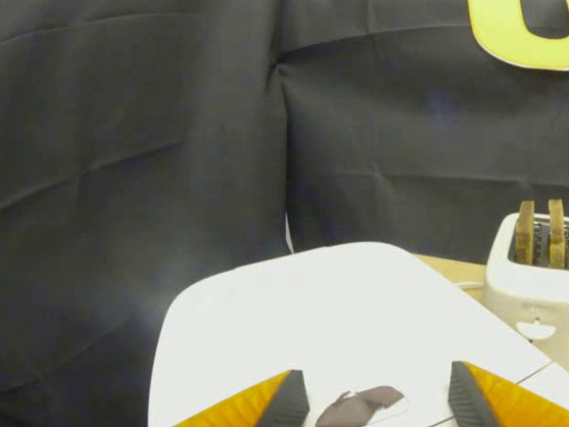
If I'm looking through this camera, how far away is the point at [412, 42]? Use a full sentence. The point at [412, 42] appears at a camera distance of 631 mm.
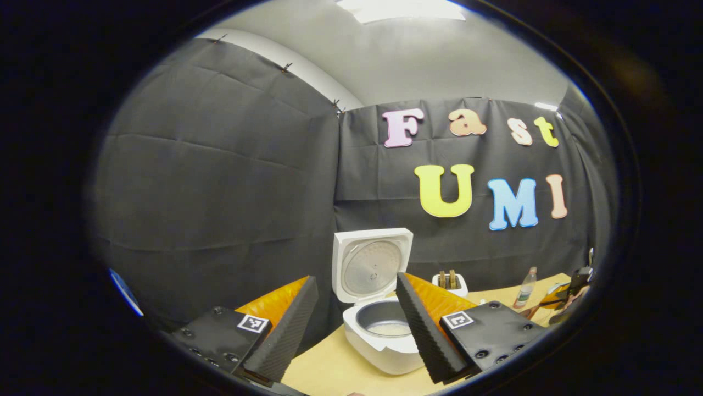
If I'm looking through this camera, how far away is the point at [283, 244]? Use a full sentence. The point at [283, 244] appears at a camera distance of 836 mm.
